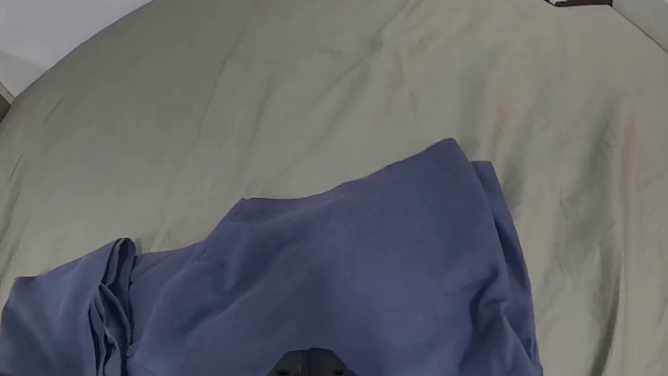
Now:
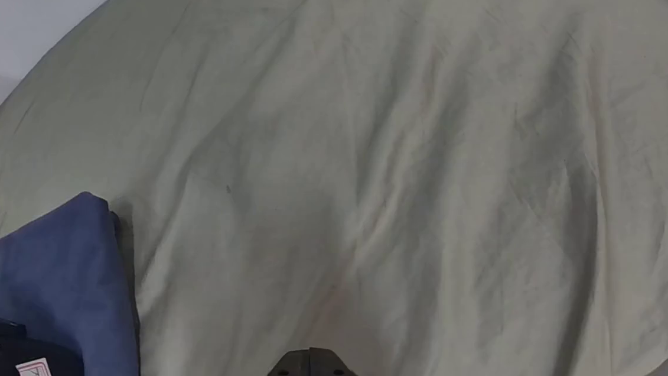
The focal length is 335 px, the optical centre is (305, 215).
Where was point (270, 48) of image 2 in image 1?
[340, 94]
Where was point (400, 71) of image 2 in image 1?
[466, 141]
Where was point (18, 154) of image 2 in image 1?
[47, 148]
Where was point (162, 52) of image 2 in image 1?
[219, 75]
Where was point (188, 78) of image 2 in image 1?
[253, 109]
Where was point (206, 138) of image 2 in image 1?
[278, 176]
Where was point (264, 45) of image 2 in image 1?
[333, 90]
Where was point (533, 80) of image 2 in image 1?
[577, 164]
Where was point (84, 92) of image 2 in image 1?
[127, 99]
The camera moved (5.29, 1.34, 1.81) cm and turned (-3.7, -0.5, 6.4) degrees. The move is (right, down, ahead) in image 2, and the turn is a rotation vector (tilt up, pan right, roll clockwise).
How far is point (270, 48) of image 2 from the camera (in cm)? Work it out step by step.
Same point in image 1: (340, 94)
Lens distortion: too large to triangulate
Estimated depth ≈ 27.6 cm
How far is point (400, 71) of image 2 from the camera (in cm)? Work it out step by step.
Same point in image 1: (466, 141)
Lens distortion: too large to triangulate
Estimated depth ≈ 21.2 cm
